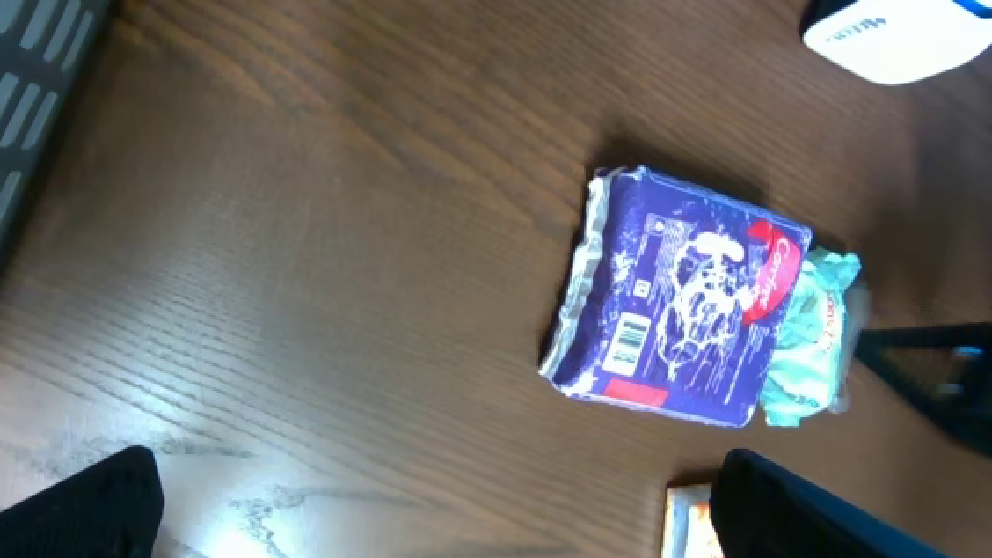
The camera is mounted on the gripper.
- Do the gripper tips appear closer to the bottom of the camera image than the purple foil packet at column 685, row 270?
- yes
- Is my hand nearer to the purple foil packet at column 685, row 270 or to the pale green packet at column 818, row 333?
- the purple foil packet
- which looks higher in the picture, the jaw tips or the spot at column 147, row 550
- the jaw tips
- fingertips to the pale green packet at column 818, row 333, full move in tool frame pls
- right: 9.4 inches, down: 4.4 inches, forward: 9.0 inches
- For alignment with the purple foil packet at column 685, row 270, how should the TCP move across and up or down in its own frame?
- right: 5.3 inches, down: 2.2 inches
